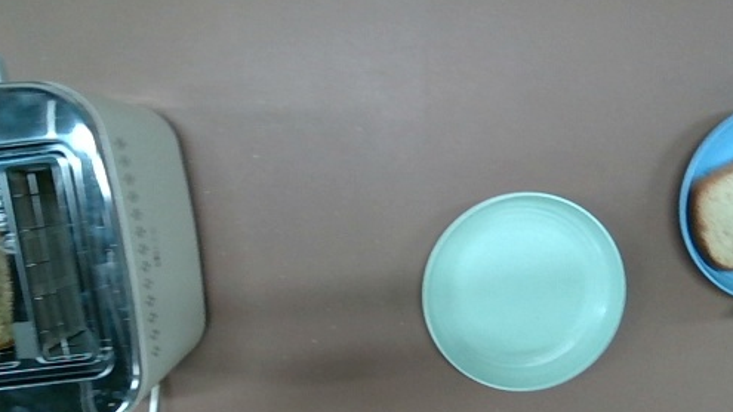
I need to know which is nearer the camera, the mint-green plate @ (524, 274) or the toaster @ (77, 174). The toaster is the nearer one.
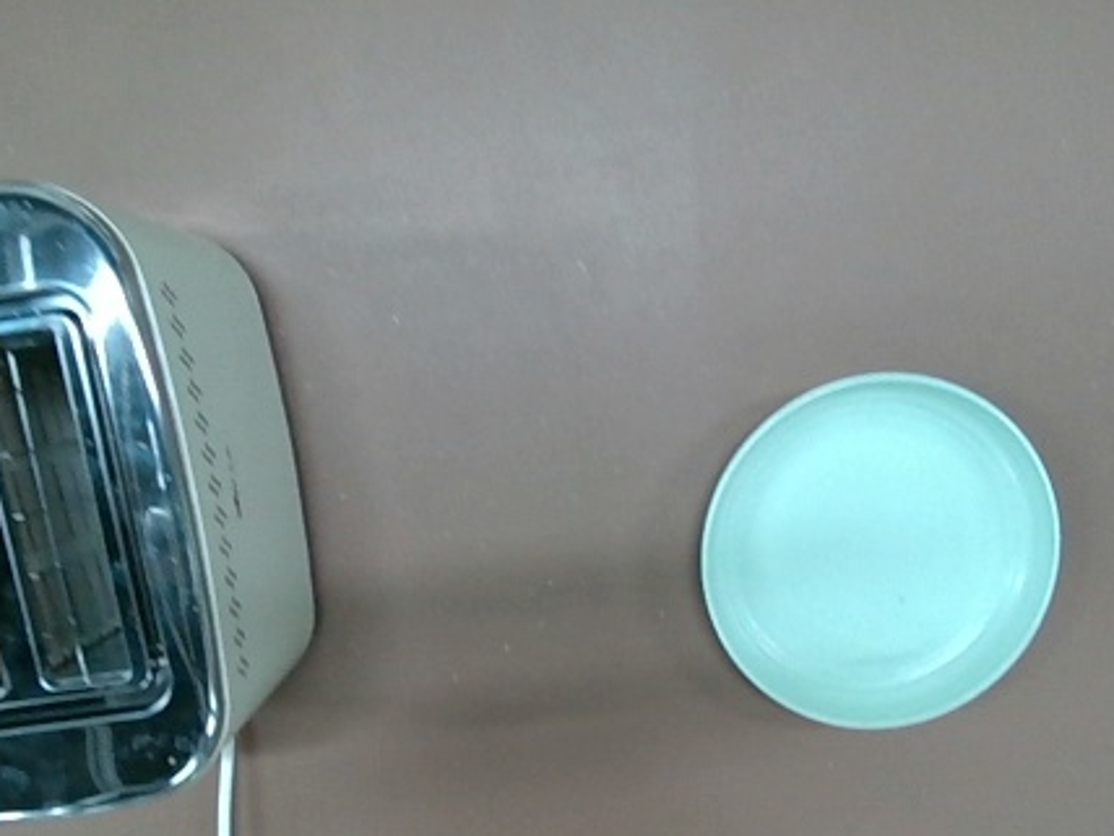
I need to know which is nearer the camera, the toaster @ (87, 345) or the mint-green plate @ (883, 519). The toaster is the nearer one.
